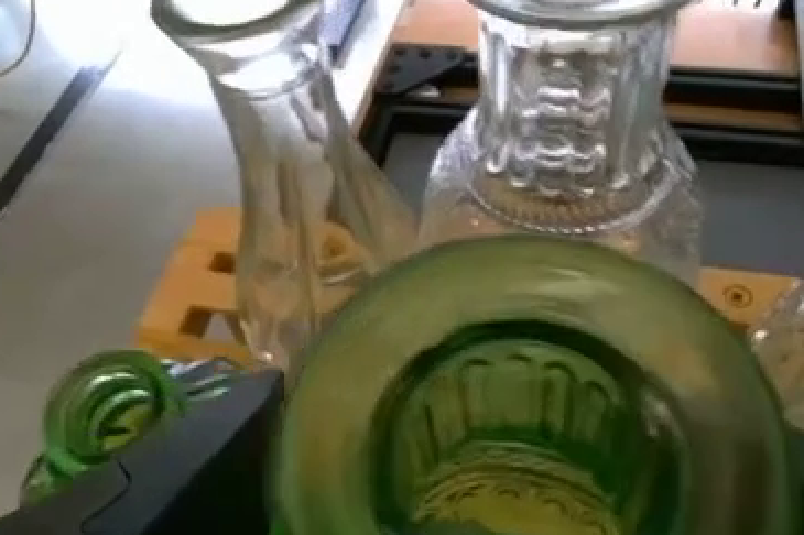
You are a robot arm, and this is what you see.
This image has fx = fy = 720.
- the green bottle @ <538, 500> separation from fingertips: 3.3 centimetres
